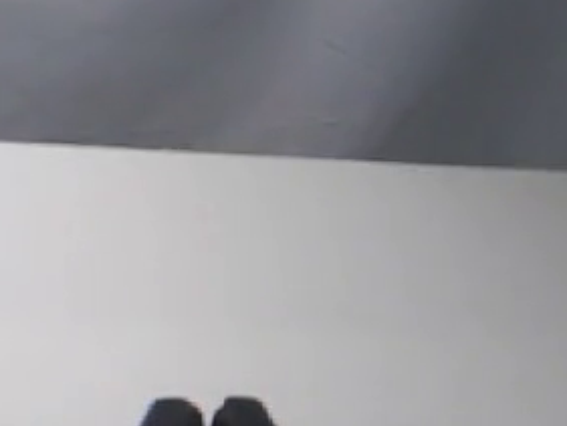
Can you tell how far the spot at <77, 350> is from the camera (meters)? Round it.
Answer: about 0.49 m
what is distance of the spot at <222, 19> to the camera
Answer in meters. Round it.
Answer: about 0.93 m
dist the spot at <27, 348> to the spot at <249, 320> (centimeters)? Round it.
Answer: about 12 cm
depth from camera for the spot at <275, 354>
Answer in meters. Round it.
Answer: about 0.50 m
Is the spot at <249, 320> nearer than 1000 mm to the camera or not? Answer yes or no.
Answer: yes
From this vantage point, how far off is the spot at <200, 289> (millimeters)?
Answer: about 551 mm
